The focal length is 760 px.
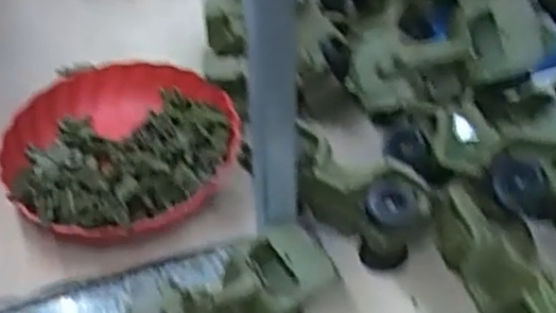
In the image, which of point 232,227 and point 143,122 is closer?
point 232,227

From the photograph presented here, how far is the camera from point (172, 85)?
84.6cm

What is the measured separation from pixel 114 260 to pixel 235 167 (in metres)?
0.150

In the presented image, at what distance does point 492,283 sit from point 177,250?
0.284m

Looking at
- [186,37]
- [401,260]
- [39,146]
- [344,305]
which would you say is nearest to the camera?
[344,305]

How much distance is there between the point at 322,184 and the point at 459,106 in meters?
0.160

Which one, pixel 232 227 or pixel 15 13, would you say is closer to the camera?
pixel 232 227

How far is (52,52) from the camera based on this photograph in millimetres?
1136

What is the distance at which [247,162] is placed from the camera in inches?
29.96

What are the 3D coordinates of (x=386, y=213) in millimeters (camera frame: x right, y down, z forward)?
(92, 49, 658)

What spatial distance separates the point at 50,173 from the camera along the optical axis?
76.0 cm

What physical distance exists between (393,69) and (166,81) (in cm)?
26.1

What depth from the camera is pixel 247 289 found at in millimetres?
614

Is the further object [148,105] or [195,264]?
[148,105]

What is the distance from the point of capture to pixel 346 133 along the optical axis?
2.765ft

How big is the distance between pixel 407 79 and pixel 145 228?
28.5cm

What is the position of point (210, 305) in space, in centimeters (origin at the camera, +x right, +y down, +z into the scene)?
(-5.6, 12.2, 61.7)

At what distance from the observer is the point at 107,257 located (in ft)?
2.332

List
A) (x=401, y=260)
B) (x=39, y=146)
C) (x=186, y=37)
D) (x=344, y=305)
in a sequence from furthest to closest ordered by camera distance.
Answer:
(x=186, y=37)
(x=39, y=146)
(x=401, y=260)
(x=344, y=305)

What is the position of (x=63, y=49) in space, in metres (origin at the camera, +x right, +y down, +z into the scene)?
(-0.328, -0.164, 1.135)

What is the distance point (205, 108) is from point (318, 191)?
170 mm

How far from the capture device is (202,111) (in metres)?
0.799

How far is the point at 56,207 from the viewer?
27.67 inches
